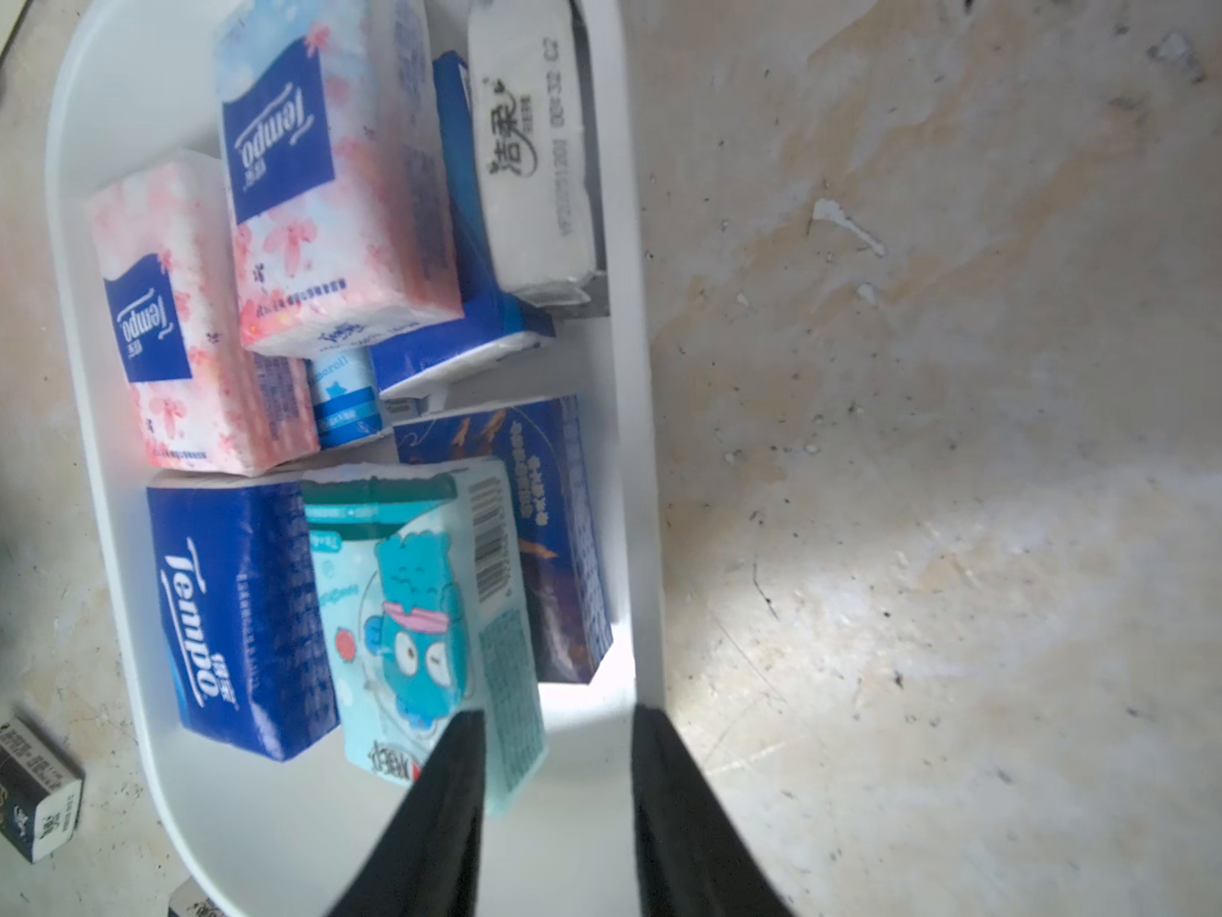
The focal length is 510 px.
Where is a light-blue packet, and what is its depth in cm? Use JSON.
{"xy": [421, 620], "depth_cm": 11.3}
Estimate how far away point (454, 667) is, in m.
0.110
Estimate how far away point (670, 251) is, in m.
0.144
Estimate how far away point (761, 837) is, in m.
0.158
